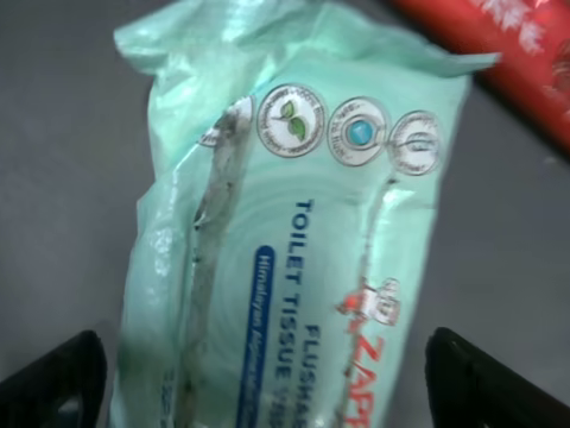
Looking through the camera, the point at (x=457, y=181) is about 12 centimetres away.
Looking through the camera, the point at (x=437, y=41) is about 11 centimetres away.
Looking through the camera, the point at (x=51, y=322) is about 10 centimetres away.
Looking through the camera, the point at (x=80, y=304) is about 10 centimetres away.
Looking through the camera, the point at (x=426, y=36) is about 11 centimetres away.
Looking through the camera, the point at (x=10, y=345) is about 10 centimetres away.
